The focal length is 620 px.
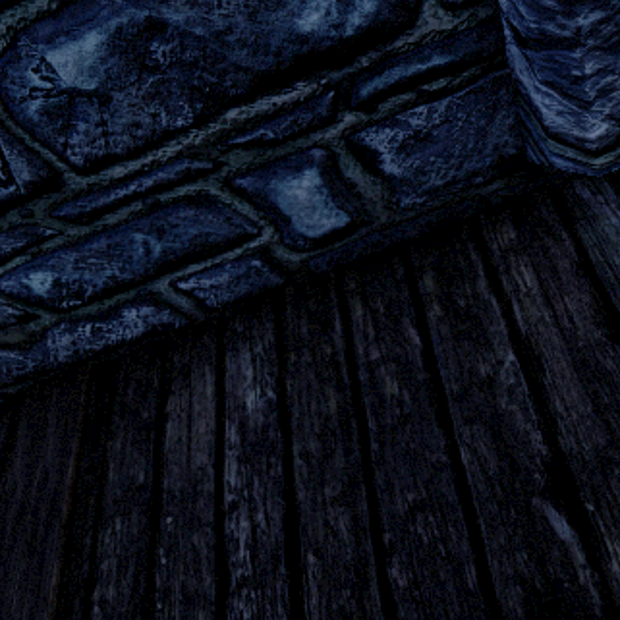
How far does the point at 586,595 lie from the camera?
4.27 ft

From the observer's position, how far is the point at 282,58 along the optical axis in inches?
52.0

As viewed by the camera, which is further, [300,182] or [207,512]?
[207,512]

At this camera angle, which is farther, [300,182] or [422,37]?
[300,182]

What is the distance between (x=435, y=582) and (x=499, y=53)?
47.0 inches

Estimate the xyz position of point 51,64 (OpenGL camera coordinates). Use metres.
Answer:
(-0.56, 0.54, -1.28)

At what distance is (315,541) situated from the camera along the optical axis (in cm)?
162

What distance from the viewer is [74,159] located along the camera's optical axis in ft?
4.95

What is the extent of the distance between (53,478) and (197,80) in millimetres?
1456

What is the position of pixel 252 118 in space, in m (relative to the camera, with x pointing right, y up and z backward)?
(-0.14, 0.47, -1.45)

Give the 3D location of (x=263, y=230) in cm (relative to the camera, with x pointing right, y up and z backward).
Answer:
(-14, 24, -181)

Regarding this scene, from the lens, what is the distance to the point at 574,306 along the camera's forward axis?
5.10ft

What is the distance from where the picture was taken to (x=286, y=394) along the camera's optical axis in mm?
1864

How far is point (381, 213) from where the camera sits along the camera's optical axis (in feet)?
5.87

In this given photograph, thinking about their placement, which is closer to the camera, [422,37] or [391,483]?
[422,37]

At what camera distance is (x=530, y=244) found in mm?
1689

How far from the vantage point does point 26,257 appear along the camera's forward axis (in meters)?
1.81

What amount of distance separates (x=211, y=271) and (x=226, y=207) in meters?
0.30

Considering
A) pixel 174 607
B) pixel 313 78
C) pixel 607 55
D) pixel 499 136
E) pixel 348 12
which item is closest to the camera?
pixel 607 55

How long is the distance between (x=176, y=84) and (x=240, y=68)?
151mm

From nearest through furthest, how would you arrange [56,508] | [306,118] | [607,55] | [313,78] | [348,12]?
[607,55], [348,12], [313,78], [306,118], [56,508]

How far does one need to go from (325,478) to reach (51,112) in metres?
1.14

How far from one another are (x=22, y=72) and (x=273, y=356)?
1065 mm
